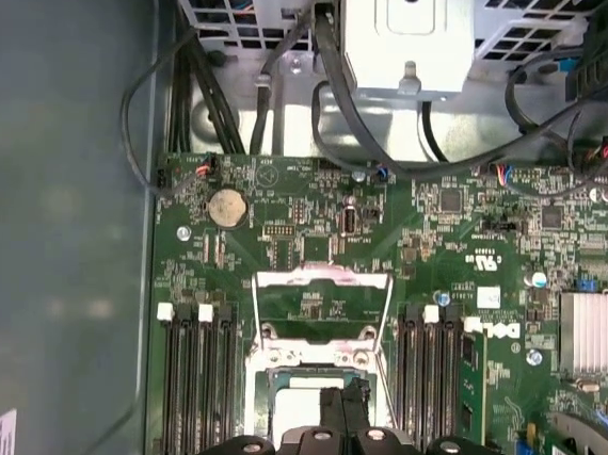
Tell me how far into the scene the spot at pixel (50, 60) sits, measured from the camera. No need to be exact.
Its depth is about 142 millimetres.
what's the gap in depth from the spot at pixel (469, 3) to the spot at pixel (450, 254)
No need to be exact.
78 millimetres more distance.
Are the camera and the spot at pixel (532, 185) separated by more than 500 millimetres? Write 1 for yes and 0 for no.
0
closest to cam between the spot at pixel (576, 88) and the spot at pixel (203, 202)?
the spot at pixel (576, 88)
